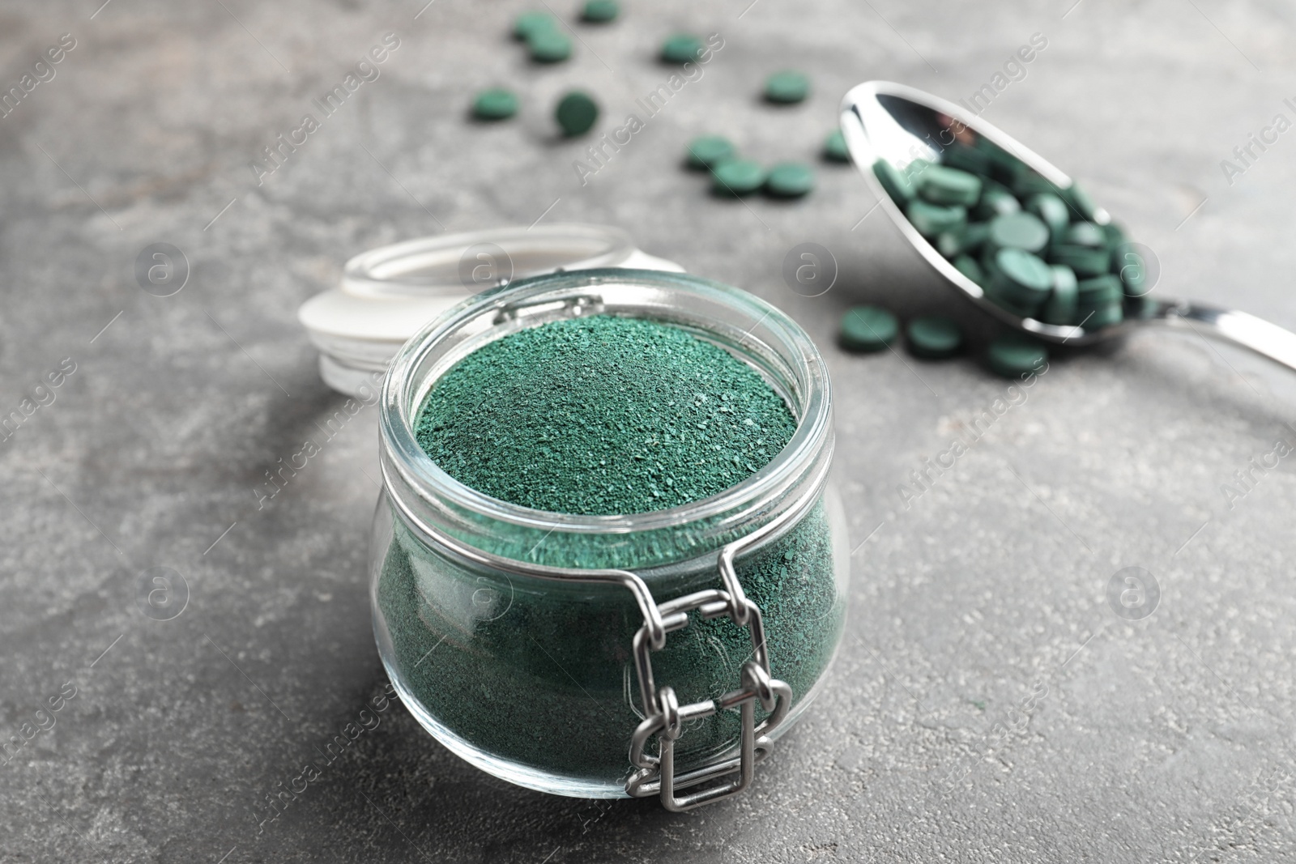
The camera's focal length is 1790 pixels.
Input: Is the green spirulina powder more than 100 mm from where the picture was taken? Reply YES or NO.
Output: YES
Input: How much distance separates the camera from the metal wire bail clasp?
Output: 234 mm
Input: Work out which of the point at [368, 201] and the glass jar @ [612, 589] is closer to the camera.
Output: the glass jar @ [612, 589]
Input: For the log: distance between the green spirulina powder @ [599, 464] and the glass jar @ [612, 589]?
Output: 19 mm
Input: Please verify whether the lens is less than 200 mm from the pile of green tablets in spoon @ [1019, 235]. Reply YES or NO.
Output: NO
